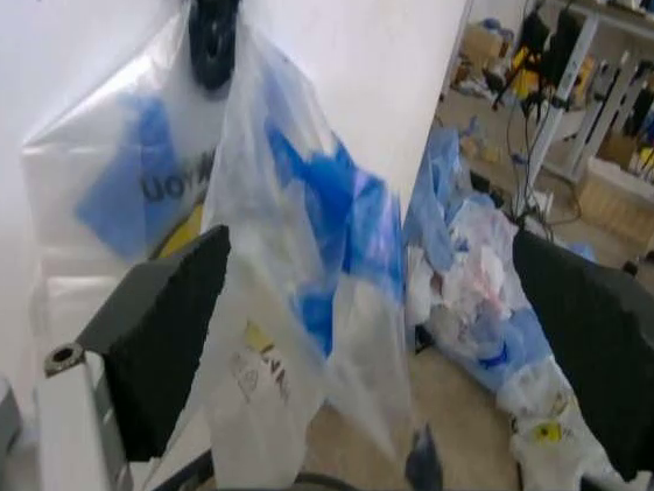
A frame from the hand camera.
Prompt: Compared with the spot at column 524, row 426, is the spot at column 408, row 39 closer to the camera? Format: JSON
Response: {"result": true}

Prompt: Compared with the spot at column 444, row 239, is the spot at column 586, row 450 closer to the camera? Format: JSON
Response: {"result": true}

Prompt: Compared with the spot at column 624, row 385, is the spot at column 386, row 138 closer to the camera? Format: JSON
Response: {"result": false}

